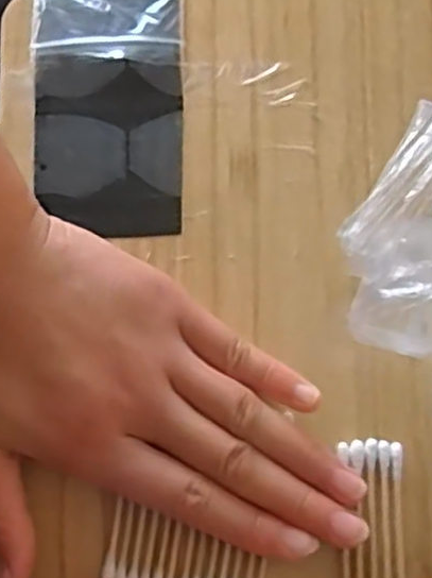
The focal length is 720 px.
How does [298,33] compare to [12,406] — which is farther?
[298,33]

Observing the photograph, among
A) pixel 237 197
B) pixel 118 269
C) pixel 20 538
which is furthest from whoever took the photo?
pixel 237 197

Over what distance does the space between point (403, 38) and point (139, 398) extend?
0.633 ft

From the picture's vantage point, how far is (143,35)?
0.32m

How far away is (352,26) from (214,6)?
2.36 inches

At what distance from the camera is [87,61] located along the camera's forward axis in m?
0.31

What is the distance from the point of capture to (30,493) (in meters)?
0.25

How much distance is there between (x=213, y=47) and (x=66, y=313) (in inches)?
5.56

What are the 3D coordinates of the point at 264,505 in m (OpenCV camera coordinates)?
(0.017, 0.075, 0.250)

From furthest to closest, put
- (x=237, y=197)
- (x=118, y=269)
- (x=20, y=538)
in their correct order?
(x=237, y=197), (x=118, y=269), (x=20, y=538)

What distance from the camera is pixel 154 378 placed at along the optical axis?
252mm

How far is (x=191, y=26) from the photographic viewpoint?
32.1 centimetres

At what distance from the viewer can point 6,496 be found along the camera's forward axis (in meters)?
0.24

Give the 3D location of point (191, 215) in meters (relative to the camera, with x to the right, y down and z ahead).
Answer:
(-0.010, -0.030, 0.296)

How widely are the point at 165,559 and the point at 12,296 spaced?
107mm

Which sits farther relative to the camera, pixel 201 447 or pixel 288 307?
pixel 288 307

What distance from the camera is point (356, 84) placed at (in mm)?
315

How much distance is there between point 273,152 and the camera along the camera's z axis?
30.6 centimetres

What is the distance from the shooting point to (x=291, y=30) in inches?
12.66

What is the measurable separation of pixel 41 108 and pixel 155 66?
52 mm

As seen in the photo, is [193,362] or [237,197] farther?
[237,197]

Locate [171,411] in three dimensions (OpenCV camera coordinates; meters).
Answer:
(-0.016, 0.043, 0.250)

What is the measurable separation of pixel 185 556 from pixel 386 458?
0.08 metres
